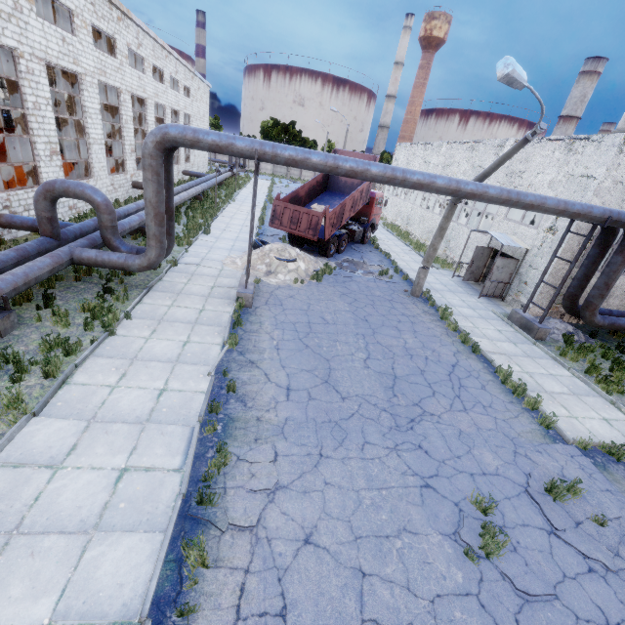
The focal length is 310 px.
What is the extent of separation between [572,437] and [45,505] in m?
11.2

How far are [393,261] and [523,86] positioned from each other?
11.8 meters

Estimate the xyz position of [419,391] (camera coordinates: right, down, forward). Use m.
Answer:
(2.97, 2.18, 8.67)

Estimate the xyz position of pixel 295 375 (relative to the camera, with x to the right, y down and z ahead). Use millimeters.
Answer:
(-457, 1683, 8352)

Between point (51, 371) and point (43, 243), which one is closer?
point (51, 371)

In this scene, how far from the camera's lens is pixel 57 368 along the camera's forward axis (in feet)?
22.1

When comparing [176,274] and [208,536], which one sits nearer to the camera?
[208,536]

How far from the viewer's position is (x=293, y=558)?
181 inches

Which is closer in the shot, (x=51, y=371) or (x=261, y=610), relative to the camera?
(x=261, y=610)

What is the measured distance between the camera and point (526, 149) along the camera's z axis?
16531mm

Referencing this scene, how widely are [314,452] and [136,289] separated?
8.70 metres

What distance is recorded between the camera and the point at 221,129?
62.7m

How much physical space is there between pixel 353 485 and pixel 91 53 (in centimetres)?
2418

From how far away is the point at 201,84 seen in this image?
1550 inches

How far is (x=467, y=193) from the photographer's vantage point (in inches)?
404

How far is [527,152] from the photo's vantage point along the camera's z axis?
53.9 ft

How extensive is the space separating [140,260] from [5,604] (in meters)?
8.68

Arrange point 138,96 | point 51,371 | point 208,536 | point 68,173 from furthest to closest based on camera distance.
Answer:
point 138,96 > point 68,173 > point 51,371 > point 208,536

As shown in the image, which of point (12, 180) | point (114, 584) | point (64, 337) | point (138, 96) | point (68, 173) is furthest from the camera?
point (138, 96)

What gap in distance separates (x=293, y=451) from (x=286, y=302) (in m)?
6.85

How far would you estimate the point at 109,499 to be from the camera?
4879 mm

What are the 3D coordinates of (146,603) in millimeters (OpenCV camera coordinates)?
(-2009, 3526, 3793)

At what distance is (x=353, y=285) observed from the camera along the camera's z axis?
49.8 feet
